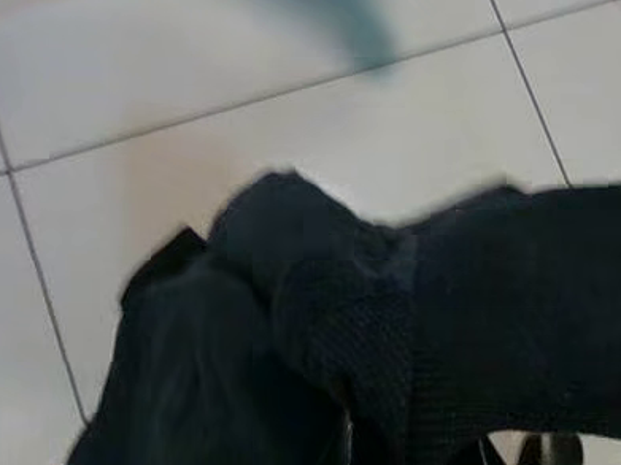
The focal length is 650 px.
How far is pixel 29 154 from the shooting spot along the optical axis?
67.4cm

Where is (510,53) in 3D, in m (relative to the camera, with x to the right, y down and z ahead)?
(0.238, -0.213, 0.746)

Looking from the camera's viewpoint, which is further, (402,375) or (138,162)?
(138,162)

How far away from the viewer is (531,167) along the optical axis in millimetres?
722

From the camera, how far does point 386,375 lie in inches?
3.13

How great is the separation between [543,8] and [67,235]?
1.990ft

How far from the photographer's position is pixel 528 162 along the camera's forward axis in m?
0.723

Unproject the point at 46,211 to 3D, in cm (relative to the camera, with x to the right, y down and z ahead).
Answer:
(-26.5, -2.0, 66.4)

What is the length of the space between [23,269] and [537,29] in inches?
24.90

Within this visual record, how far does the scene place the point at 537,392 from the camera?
3.61 inches

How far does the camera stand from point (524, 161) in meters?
0.722

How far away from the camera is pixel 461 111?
28.57 inches

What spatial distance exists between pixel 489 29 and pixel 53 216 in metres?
0.531

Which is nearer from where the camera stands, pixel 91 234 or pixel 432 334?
pixel 432 334

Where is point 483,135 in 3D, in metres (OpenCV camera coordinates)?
(0.199, -0.110, 0.723)

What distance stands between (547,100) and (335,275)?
2.374 feet

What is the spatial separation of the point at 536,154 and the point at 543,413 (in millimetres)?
683

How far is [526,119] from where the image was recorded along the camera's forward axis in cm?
73.2

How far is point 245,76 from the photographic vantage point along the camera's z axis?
2.338 feet

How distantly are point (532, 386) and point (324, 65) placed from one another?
0.665 meters
